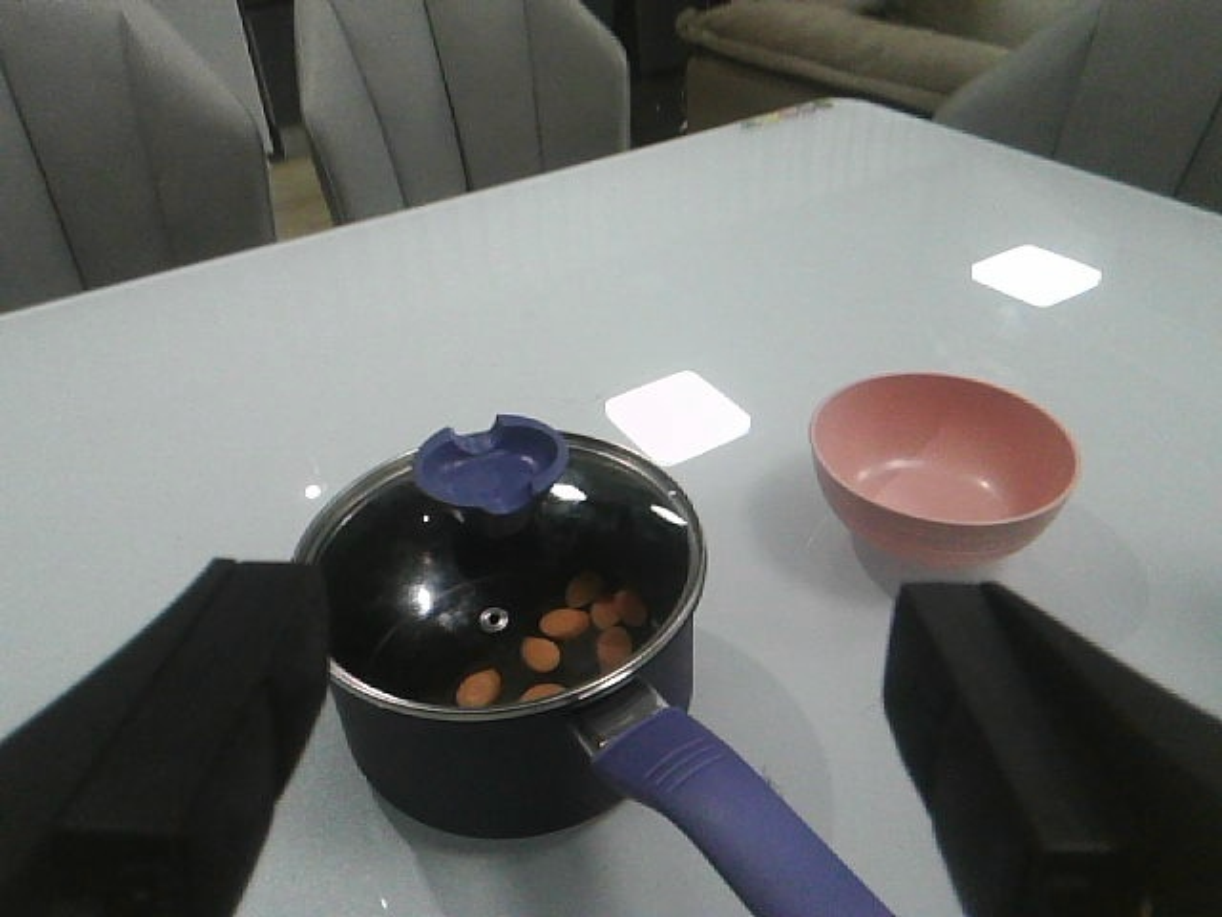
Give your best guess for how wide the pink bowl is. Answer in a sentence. For the pink bowl, the width is 13.0 cm.
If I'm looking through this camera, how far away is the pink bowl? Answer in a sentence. In this image, the depth of the pink bowl is roughly 54.5 cm.
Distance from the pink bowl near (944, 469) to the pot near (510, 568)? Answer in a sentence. Taking depth into account, the pot near (510, 568) and the pink bowl near (944, 469) are 25.6 cm apart.
